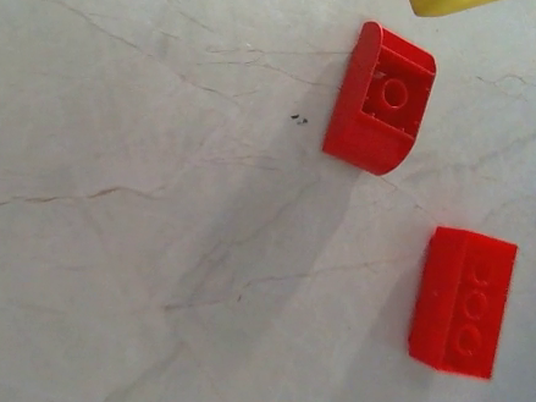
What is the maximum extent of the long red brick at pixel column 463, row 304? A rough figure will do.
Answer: Roughly 6 cm
